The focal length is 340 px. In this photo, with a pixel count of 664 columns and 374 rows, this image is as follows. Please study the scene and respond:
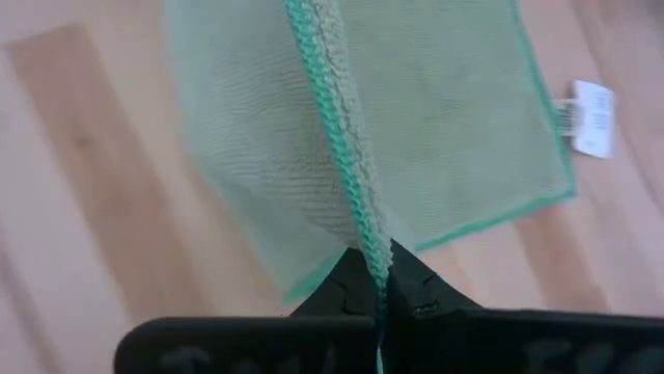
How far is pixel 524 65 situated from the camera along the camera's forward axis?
0.222m

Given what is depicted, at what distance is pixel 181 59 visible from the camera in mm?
180

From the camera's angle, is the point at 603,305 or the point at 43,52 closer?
the point at 43,52

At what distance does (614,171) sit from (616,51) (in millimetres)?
87

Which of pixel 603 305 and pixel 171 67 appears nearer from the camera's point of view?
pixel 171 67

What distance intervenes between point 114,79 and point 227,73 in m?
0.059

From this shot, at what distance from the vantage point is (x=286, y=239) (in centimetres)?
18.6

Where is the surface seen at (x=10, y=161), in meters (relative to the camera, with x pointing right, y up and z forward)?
(-0.161, 0.014, 0.163)

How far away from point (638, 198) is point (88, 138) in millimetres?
351

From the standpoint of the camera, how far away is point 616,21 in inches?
9.40

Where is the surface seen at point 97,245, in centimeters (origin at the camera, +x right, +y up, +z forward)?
(-12.2, -2.9, 16.9)

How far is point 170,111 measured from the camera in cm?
17.8

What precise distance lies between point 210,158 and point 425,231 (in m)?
0.131

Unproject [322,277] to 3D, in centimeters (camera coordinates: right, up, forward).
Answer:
(-0.8, -5.0, 18.8)

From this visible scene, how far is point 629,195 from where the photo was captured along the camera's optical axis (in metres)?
0.234

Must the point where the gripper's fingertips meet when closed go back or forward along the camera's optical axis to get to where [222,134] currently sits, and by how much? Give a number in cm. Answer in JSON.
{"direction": "forward", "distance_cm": 6.4}

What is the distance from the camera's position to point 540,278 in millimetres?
217

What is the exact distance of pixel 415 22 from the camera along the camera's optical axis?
0.681ft

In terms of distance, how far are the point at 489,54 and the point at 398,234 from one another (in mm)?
132

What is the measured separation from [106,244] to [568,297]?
281mm

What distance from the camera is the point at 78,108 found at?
170mm

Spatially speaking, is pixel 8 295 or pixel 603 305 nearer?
pixel 8 295

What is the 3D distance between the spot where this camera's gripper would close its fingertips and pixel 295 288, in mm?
92

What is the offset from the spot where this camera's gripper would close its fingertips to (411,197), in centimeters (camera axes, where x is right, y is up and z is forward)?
(3.5, 1.3, 9.3)

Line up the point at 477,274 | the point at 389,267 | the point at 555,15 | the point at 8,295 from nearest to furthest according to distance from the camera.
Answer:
the point at 389,267 < the point at 8,295 < the point at 477,274 < the point at 555,15

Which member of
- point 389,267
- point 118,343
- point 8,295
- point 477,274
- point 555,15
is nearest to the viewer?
point 118,343

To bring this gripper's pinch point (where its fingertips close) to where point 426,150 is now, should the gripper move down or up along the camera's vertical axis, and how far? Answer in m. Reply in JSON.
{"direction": "up", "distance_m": 0.043}
